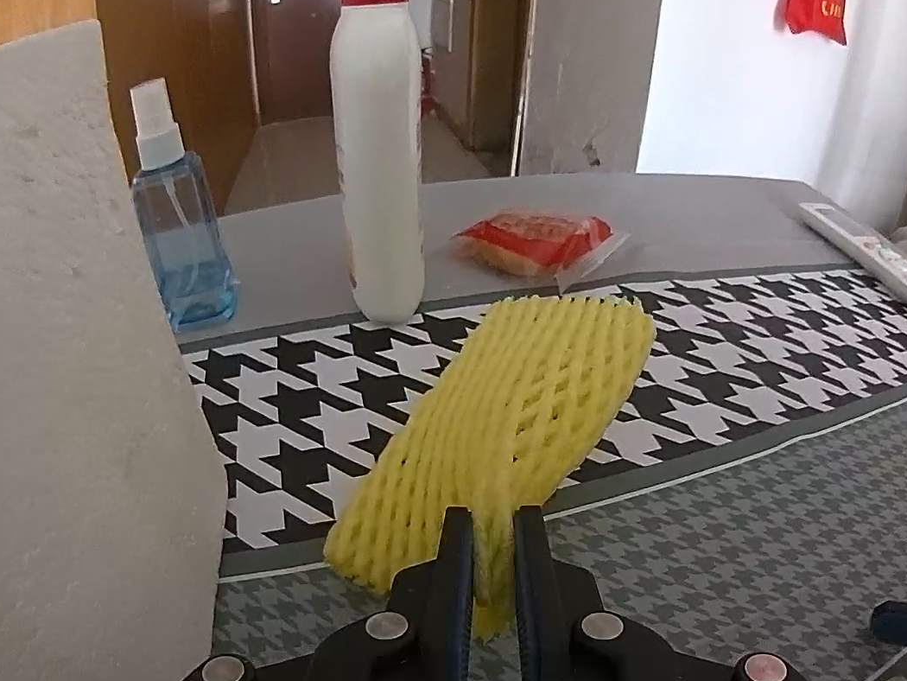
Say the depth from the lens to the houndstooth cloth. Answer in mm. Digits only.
260
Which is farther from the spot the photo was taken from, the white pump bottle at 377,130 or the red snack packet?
red snack packet
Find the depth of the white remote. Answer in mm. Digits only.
310
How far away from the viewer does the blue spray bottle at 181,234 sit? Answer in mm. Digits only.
219
